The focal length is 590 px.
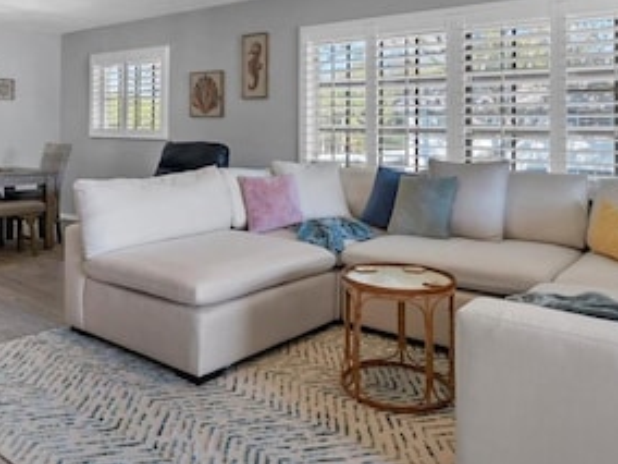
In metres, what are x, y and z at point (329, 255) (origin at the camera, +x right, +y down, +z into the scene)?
(0.11, 0.12, 3.64)

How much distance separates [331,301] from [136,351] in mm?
1195

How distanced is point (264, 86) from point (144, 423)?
3.75 m

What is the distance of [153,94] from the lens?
21.5 ft

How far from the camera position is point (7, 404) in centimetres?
262

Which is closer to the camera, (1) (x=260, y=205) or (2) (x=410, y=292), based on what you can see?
(2) (x=410, y=292)

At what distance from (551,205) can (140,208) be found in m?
2.52

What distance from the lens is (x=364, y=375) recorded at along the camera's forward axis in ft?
10.2

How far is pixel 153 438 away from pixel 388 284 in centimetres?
118

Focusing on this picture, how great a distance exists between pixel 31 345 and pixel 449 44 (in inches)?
140

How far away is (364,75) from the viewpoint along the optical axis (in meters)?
4.98

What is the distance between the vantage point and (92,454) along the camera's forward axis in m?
2.30

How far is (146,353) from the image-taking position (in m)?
3.07

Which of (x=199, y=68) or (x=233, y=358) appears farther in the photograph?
(x=199, y=68)

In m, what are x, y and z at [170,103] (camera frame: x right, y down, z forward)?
(-1.57, -1.46, 6.39)

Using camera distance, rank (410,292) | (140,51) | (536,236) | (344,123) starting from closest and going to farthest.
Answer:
(410,292), (536,236), (344,123), (140,51)

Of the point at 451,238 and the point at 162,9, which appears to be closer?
the point at 451,238

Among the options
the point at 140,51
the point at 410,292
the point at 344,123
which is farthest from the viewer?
the point at 140,51

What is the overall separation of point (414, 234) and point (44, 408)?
2423mm

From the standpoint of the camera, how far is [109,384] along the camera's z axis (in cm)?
287

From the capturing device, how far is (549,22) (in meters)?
4.09

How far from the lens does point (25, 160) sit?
7292mm

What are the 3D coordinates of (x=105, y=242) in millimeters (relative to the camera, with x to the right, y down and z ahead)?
(-1140, 47, 3237)
